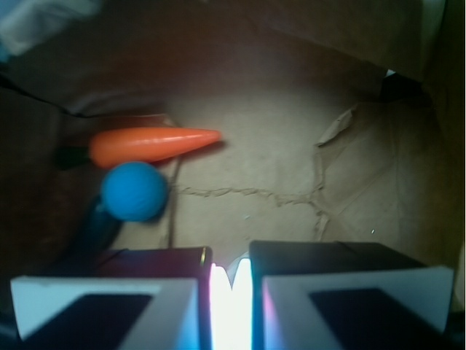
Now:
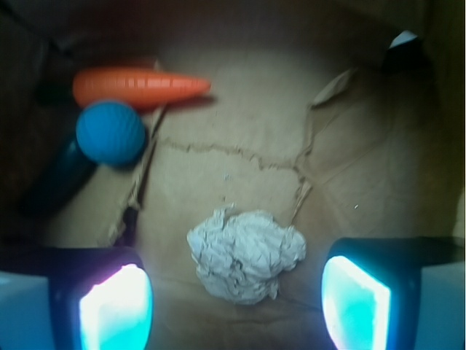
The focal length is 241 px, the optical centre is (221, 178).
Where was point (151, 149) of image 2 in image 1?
[172, 200]
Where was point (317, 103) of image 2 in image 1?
[323, 142]
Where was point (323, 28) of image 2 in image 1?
[319, 67]
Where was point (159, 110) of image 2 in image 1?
[174, 162]
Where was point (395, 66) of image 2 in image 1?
[392, 95]
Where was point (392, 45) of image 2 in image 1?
[387, 74]
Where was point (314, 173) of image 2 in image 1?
[329, 206]
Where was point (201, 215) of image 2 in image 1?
[228, 256]
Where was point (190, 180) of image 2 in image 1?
[213, 224]
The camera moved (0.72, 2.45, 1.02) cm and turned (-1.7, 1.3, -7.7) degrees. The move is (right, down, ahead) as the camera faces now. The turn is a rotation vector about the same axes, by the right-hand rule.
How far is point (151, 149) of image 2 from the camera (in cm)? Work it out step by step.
Same point in image 1: (172, 200)
Lens distortion: small
Corrected for the turn = (172, 200) rotated by (1.7, -1.3, 7.7) degrees = (164, 186)
Parallax in y = 186 - 149 = 37 px
Pixels from centre = 186 - 178 = 8 px
Depth = (focal length * move down - pixels from centre * move ahead) / parallax = (241 * 2.45 - 8 * 1.02) / 37 = (590.45 - 8.16) / 37 = 582.29 / 37 = 15.7 cm
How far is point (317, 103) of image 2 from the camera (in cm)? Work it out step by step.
Same point in image 1: (323, 142)
Lens distortion: small
Corrected for the turn = (323, 142) rotated by (1.7, -1.3, 7.7) degrees = (321, 149)
Parallax in y = 149 - 103 = 46 px
Pixels from centre = 149 - 178 = -29 px
Depth = (focal length * move down - pixels from centre * move ahead) / parallax = (241 * 2.45 - (-29) * 1.02) / 46 = (590.45 - (-29.58)) / 46 = 620.03 / 46 = 13.5 cm
